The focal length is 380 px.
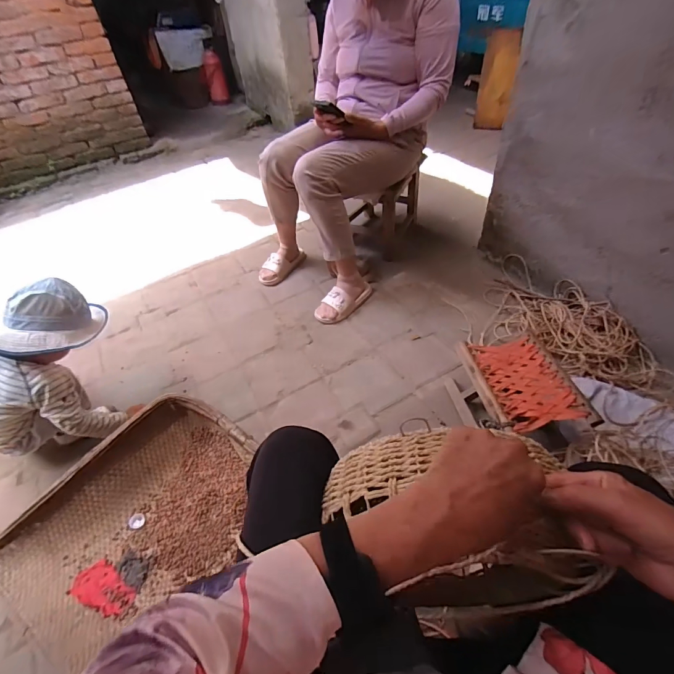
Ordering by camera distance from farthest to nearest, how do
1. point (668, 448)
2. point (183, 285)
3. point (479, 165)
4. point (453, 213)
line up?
point (479, 165) > point (453, 213) > point (183, 285) > point (668, 448)

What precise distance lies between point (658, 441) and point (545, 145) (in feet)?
2.920

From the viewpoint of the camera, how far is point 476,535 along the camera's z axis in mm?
264

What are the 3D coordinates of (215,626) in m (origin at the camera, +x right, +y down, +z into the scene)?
(-0.070, 0.168, 0.219)

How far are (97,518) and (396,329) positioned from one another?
1016mm

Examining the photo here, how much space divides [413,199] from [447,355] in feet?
2.748

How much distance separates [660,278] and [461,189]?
1.192 metres

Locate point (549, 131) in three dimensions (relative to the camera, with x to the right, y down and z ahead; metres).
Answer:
(0.633, -0.613, 1.124)

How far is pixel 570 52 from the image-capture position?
98.8 cm

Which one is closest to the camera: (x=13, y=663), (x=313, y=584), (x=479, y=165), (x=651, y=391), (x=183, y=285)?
(x=313, y=584)

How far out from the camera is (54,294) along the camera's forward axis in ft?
2.946

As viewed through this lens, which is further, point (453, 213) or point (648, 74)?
point (453, 213)

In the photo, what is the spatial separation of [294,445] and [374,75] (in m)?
1.258

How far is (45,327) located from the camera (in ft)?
2.942

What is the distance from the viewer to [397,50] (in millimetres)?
1197

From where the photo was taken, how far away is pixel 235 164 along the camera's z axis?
263.8cm

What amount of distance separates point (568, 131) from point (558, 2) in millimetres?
307

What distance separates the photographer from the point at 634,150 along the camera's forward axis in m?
0.978

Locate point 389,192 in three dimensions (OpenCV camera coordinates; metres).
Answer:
(0.199, -0.545, 1.422)

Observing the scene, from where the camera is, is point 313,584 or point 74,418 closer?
point 313,584

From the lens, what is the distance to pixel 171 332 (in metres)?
1.445

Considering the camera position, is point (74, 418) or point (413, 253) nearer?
point (74, 418)

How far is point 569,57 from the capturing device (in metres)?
0.993
